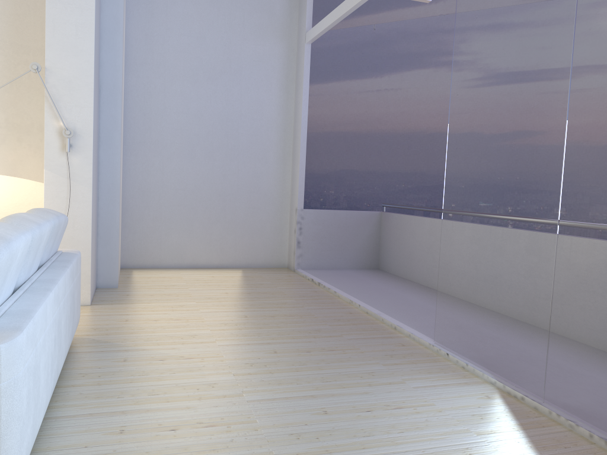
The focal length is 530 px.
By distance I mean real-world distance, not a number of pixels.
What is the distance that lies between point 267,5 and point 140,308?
4.08 metres

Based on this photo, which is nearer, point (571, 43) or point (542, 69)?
point (571, 43)

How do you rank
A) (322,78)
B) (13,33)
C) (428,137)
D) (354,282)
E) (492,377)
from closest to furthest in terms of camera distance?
(492,377), (13,33), (354,282), (428,137), (322,78)

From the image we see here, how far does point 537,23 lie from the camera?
2.68m

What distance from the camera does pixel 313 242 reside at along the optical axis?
6.49 m

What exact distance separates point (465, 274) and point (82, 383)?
7.35ft

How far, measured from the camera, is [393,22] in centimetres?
921

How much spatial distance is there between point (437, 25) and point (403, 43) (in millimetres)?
626

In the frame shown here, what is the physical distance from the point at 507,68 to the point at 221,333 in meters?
2.46

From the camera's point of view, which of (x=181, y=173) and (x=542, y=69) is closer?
(x=542, y=69)

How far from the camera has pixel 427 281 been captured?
567 cm

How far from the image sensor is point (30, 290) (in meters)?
2.13

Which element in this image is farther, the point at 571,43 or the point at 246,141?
the point at 246,141

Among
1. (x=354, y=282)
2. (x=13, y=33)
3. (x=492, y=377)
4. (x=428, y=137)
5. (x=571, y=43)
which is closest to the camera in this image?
(x=571, y=43)

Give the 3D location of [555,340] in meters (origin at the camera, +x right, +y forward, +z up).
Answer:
(1.21, 2.53, -0.54)

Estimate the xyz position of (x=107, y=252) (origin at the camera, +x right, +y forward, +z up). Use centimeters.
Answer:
(-185, 497, -23)

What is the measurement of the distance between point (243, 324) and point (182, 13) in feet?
13.1

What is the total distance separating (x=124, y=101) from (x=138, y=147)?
53 cm

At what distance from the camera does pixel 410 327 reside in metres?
3.92

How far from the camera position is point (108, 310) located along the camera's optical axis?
13.6ft

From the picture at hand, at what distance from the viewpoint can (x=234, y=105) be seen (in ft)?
20.9

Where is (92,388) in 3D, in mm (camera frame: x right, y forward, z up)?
(-1045, 2599, -796)

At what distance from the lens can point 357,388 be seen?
9.04 feet
